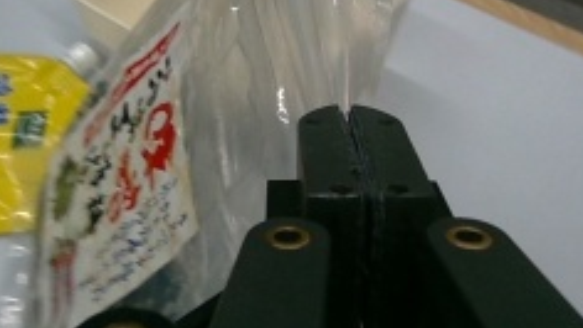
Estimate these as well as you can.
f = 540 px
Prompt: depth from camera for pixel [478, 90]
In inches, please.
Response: About 16.3 in.

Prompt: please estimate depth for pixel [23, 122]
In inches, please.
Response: About 14.0 in from the camera.

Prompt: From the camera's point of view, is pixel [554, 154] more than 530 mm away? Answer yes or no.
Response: No

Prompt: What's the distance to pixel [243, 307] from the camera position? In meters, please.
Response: 0.060 m from the camera.

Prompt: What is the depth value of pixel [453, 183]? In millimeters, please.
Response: The camera is 359 mm from pixel [453, 183].

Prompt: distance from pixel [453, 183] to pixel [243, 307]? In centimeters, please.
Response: That's roughly 32.0 cm.

